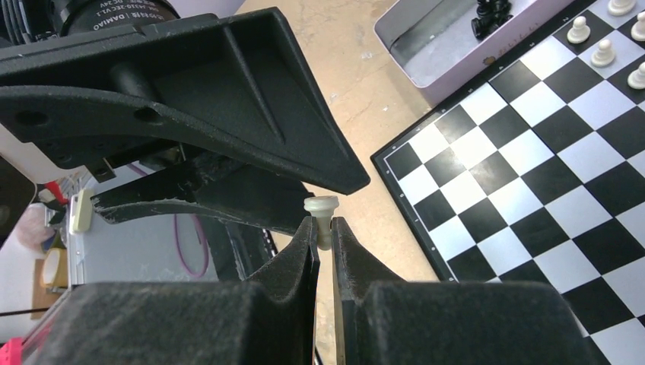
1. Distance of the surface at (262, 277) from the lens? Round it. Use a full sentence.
The estimated depth of the surface at (262, 277) from the camera is 3 inches.
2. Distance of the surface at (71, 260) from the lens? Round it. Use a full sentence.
The estimated depth of the surface at (71, 260) from the camera is 31 inches.
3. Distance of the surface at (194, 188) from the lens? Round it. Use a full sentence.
The estimated depth of the surface at (194, 188) from the camera is 7 inches.
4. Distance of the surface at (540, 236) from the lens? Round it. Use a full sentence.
The estimated depth of the surface at (540, 236) from the camera is 11 inches.
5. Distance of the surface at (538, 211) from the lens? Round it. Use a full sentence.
The estimated depth of the surface at (538, 211) from the camera is 11 inches.
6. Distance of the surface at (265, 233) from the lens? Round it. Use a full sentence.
The estimated depth of the surface at (265, 233) from the camera is 18 inches.
